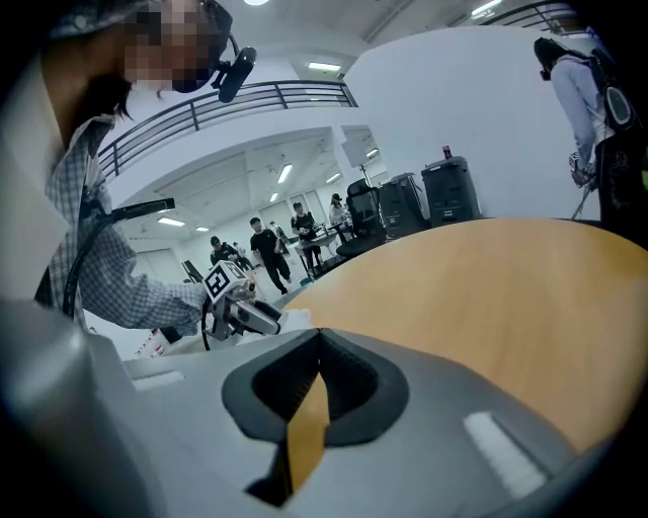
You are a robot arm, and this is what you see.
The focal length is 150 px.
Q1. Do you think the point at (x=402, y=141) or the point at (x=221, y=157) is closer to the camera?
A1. the point at (x=221, y=157)

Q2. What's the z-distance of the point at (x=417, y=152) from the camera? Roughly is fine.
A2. 224 centimetres

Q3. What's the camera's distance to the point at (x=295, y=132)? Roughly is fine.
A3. 236 centimetres

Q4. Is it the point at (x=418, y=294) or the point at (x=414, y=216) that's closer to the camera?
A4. the point at (x=418, y=294)

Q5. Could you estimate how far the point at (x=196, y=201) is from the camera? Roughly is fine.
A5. 323 centimetres

